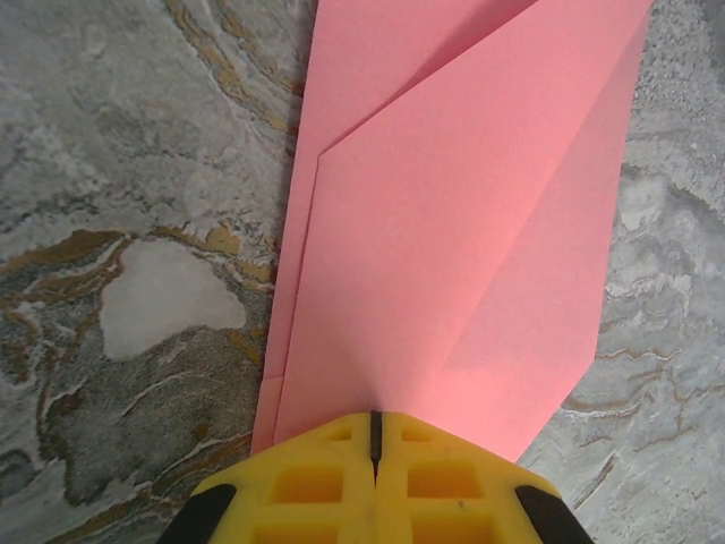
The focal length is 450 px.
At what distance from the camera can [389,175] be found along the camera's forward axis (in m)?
0.084

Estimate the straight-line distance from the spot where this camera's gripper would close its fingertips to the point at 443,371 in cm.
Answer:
2.2

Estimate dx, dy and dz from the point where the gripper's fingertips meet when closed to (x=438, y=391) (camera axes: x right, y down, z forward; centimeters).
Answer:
(1.5, -0.8, 0.8)

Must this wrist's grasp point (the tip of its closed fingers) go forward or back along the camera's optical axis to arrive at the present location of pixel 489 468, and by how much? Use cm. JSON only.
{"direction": "back", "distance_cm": 2.6}

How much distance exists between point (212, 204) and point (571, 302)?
97 millimetres

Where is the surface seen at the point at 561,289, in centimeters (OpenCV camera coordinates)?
(5.1, 0.4, 11.8)

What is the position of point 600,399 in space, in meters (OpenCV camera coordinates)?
(0.074, 0.040, 0.140)

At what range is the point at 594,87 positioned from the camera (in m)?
0.111

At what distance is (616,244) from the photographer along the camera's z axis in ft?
0.425

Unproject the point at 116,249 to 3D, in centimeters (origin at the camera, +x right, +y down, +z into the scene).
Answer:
(-3.7, -0.3, 6.5)

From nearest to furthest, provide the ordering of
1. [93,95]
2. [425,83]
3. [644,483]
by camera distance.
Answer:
[93,95], [425,83], [644,483]

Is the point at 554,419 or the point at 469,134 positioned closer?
the point at 469,134

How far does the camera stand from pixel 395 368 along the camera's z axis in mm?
93

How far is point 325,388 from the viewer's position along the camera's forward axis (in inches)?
3.38

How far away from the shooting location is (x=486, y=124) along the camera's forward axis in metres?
0.093

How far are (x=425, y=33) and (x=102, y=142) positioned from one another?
59 millimetres

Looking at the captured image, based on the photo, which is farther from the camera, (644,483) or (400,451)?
(644,483)

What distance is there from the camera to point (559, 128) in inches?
4.17

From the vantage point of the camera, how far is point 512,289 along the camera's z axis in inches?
4.23

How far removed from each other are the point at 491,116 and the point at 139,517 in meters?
0.100

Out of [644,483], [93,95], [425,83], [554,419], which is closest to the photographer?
[93,95]

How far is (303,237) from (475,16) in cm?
5.6

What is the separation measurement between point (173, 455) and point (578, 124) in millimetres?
114

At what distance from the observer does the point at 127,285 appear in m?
0.067

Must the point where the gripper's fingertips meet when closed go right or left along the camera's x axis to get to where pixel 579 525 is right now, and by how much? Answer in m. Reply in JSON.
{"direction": "right", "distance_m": 0.024}

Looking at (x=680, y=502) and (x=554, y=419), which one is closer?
(x=554, y=419)

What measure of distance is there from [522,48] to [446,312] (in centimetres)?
6.0
